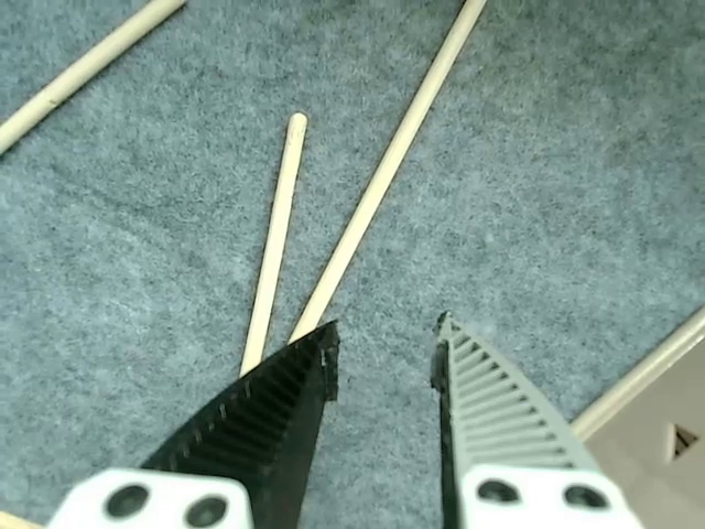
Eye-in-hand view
- nearer the camera, point (162,500) or point (172,349): Point (162,500)
- point (203,30) range from camera: 152 mm
- point (320,399) or point (443,127) farther away: Point (443,127)
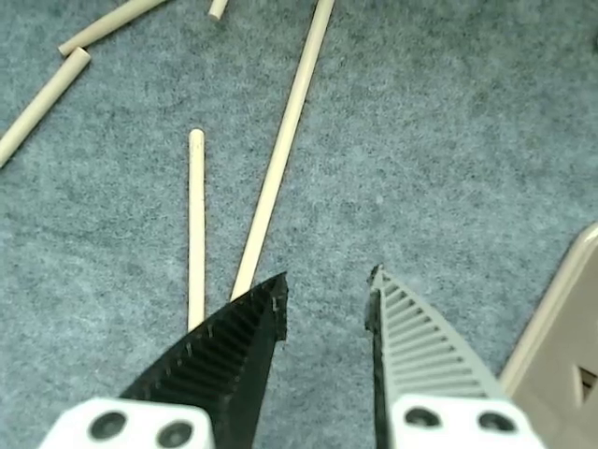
- nearer the camera, point (495,90) or point (580,408): Point (580,408)
- point (271,211) range from camera: 151 mm
